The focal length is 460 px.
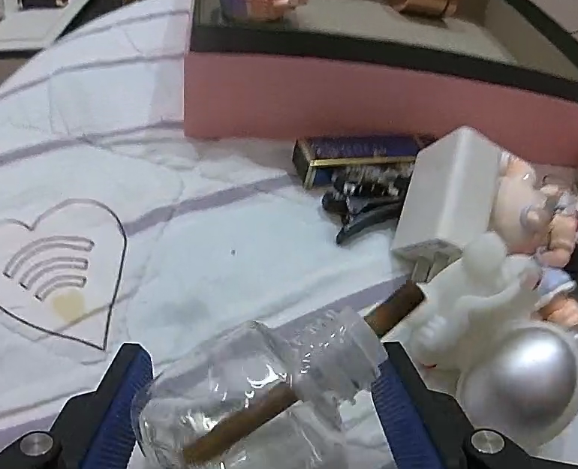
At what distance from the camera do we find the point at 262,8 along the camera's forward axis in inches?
11.48

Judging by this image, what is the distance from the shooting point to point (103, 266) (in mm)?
161

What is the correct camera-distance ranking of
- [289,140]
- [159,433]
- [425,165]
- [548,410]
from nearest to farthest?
[159,433], [548,410], [425,165], [289,140]

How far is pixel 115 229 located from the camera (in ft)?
0.56

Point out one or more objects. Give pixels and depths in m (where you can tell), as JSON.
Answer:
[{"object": "black clip", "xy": [362, 213], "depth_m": 0.196}, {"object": "white charger", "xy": [453, 205], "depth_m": 0.164}, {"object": "clear glass bottle", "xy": [246, 416]}, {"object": "dark blue box", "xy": [359, 157], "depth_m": 0.211}, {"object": "doll", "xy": [539, 205], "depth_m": 0.175}]

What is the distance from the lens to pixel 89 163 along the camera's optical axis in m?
0.19

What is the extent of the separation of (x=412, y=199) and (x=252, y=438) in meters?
0.12

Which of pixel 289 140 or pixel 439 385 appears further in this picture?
pixel 289 140

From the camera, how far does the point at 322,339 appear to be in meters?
0.11

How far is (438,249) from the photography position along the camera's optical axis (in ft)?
0.55

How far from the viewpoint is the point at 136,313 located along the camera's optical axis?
15.1 cm

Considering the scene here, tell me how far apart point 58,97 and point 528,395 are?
255 mm

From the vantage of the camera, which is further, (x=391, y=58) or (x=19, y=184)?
(x=391, y=58)

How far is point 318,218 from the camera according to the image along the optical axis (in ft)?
0.64

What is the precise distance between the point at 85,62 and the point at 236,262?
0.17m

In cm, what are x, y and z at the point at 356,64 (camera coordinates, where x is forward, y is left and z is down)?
(20.0, -3.2, -7.7)

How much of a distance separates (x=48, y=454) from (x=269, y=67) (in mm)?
175

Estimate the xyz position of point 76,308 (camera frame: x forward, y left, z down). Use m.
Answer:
(0.147, 0.074, 0.026)
